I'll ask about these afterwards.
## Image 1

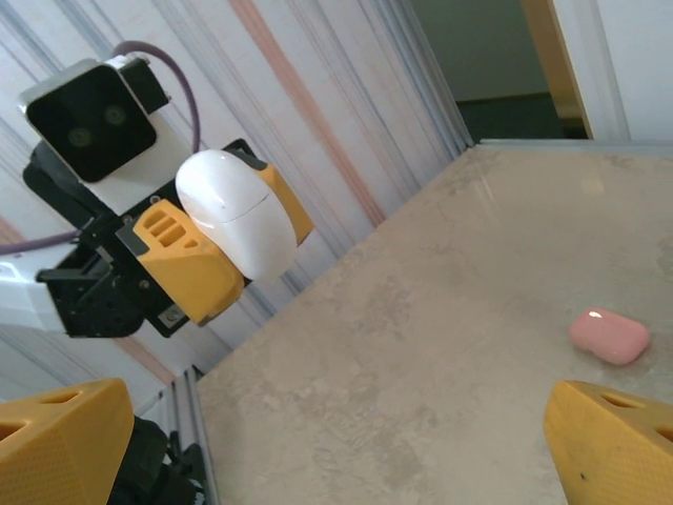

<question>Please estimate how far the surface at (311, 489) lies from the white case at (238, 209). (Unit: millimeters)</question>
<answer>414 millimetres</answer>
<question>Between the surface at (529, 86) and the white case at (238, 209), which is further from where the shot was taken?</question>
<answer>The surface at (529, 86)</answer>
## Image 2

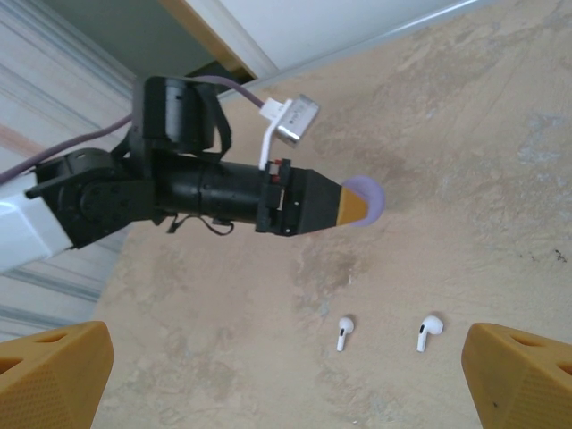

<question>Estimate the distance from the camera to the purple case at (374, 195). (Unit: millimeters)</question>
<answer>338 millimetres</answer>
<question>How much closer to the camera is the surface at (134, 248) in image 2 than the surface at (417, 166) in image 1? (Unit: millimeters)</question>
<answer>178 millimetres</answer>
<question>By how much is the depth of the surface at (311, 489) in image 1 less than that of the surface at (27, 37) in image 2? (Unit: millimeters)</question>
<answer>247 millimetres</answer>
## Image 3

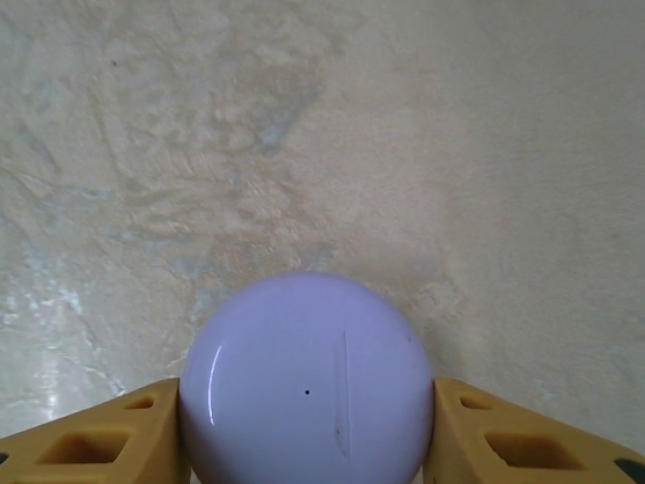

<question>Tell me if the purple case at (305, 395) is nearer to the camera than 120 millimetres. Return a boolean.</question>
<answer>True</answer>
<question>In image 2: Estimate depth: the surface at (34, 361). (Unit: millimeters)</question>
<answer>70 millimetres</answer>
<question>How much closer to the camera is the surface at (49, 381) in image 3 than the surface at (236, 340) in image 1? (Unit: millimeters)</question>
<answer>705 millimetres</answer>
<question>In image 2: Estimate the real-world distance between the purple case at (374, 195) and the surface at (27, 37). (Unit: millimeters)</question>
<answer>767 millimetres</answer>
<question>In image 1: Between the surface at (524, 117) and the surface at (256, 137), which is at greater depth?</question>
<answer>The surface at (524, 117)</answer>
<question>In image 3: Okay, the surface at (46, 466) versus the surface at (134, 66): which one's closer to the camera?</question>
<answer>The surface at (46, 466)</answer>
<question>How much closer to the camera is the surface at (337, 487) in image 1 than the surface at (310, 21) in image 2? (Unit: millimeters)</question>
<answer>223 millimetres</answer>
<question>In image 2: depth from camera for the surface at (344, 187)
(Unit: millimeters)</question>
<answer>314 millimetres</answer>
